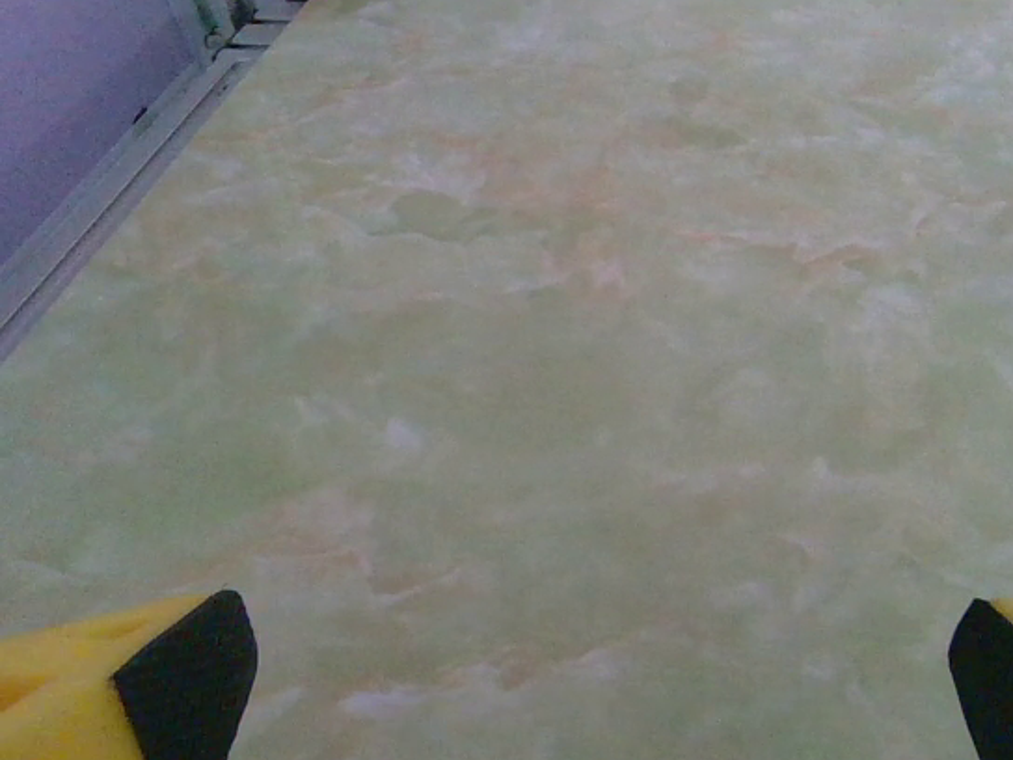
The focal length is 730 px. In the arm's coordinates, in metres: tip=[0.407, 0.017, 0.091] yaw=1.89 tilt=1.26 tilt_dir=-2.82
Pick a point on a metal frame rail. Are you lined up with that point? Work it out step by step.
Metal frame rail: at (112, 155)
Going straight down, the gripper lands at: (606, 754)
Error right in the picture: about -0.225 m
Error up in the picture: about 0.245 m
Picture right, in the arm's axes = (cos(yaw), sin(yaw)) = (cos(1.89), sin(1.89)) = (-0.314, 0.949)
Picture up, in the arm's axes = (-sin(yaw), cos(yaw)) = (-0.949, -0.314)
Move = error right * picture right + error up * picture up = -0.225 * (-0.314, 0.949) + 0.245 * (-0.949, -0.314) = (-0.162, -0.290) m
New position = tip + move = (0.407, 0.017) + (-0.162, -0.290) = (0.245, -0.273) m
Distance to move = sqrt((-0.162)^2 + (-0.290)^2) = 0.332 m
Lined up (within 0.02 m)? 0.332 >= 0.02, so no
